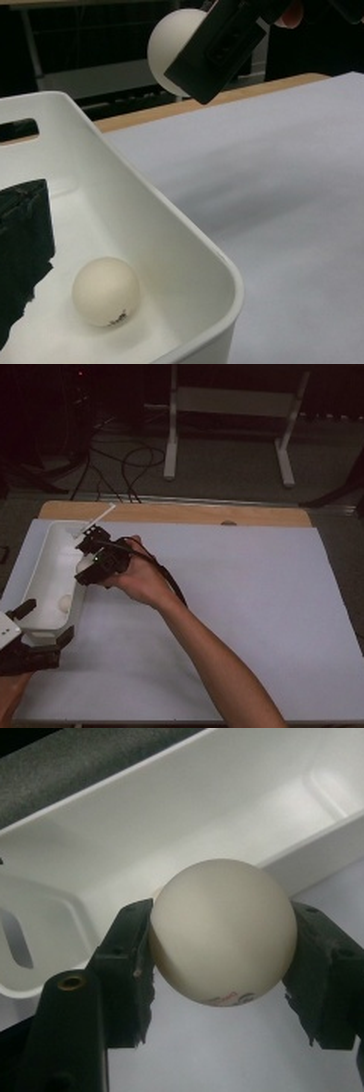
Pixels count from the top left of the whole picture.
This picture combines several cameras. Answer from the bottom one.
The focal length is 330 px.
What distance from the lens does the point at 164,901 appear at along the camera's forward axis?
93mm

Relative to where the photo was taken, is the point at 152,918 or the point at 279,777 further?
the point at 279,777

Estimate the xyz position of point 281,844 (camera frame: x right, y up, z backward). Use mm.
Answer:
(81, 54, -267)

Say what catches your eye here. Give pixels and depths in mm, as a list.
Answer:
- smooth white ball (223,931): 81 mm

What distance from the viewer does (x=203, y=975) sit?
0.083m

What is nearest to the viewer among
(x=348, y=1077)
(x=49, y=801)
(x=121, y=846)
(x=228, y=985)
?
(x=228, y=985)

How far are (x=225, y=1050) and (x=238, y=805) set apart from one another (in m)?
0.190

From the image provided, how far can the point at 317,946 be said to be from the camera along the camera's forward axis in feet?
0.255

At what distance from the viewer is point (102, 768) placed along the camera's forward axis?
1227mm

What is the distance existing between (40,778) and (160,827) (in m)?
1.220

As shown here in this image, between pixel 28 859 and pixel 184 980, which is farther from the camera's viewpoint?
pixel 28 859

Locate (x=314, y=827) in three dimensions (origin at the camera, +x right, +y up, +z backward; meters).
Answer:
(0.108, 0.067, -0.267)

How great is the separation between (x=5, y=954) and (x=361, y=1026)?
170mm

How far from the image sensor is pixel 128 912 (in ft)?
0.331

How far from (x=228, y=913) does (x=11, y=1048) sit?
0.055m

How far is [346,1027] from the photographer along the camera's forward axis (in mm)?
75

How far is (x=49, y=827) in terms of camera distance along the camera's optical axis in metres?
0.202

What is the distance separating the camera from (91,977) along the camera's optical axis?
71mm
